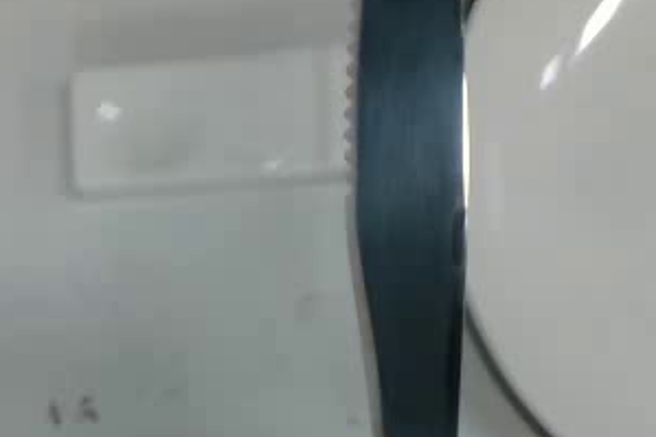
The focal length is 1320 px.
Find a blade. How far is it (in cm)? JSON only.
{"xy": [409, 71], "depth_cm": 17.3}
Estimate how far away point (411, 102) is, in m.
0.174
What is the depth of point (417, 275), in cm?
18.0
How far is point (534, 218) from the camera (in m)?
0.308
